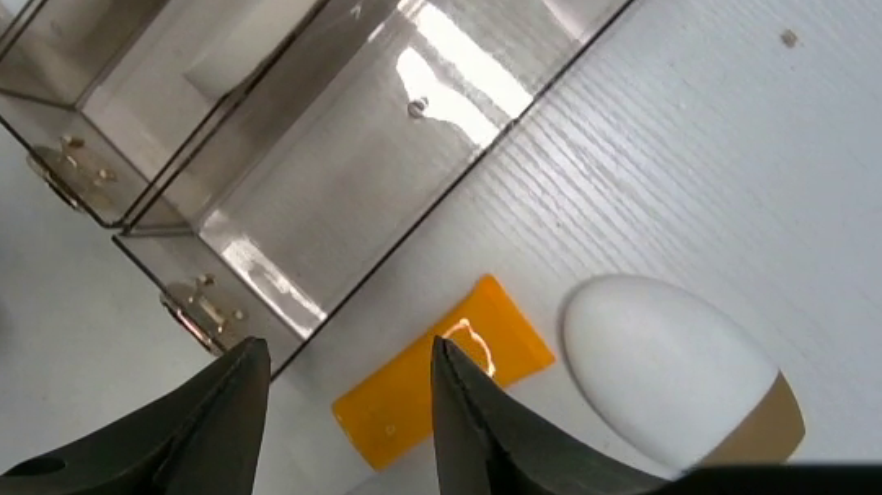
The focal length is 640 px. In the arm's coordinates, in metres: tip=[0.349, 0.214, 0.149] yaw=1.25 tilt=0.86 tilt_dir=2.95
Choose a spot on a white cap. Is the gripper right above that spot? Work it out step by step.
White cap: pixel (75, 5)
Where the gripper would land: (406, 308)
Error right in the image ≈ -0.125 m
Error up in the image ≈ 0.121 m
Image right, in the arm's axes = (cos(yaw), sin(yaw)) = (cos(1.25), sin(1.25)) = (0.315, 0.949)
Image up, in the arm's axes = (-sin(yaw), cos(yaw)) = (-0.949, 0.315)
Move = error right * image right + error up * image up = -0.125 * (0.315, 0.949) + 0.121 * (-0.949, 0.315) = (-0.154, -0.081) m
Target = tip + move = (0.349, 0.214) + (-0.154, -0.081) = (0.195, 0.133) m
Length of the move = sqrt((-0.154)^2 + (-0.081)^2) = 0.174 m
Lined up (within 0.02 m)? 0.174 >= 0.02, so no
